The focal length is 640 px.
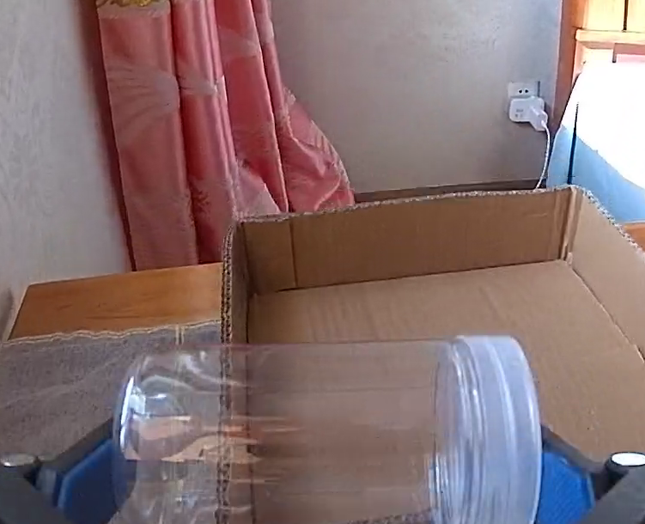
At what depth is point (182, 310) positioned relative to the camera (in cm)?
45.5

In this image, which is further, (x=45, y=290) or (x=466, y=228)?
(x=45, y=290)

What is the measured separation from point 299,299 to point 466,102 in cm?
119.2

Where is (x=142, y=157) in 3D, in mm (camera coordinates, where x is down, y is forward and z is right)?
(-147, 867, -251)

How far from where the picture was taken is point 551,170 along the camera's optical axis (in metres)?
1.38

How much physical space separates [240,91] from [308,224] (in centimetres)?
66.6

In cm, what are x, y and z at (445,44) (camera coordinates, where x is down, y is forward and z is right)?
(-50.6, 141.0, 28.4)

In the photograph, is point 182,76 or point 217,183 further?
point 217,183

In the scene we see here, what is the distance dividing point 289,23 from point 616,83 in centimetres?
70.0

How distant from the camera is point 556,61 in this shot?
4.792 ft

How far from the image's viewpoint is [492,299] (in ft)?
1.40

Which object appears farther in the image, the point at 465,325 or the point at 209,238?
the point at 209,238

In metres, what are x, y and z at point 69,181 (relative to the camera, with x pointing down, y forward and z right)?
(-0.092, 0.682, -0.286)

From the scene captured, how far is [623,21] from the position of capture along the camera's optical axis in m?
1.22

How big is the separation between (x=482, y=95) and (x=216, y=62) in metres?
0.83

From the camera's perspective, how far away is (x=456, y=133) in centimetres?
153.4

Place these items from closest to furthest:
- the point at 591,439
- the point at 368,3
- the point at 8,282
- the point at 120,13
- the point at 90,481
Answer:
the point at 90,481
the point at 591,439
the point at 8,282
the point at 120,13
the point at 368,3

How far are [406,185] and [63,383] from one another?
4.205 ft

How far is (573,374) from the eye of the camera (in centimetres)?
35.8

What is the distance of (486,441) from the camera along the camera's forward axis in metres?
0.11

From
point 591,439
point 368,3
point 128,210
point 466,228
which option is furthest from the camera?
point 368,3

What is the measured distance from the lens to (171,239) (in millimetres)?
942

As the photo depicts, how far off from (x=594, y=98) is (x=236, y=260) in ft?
3.59
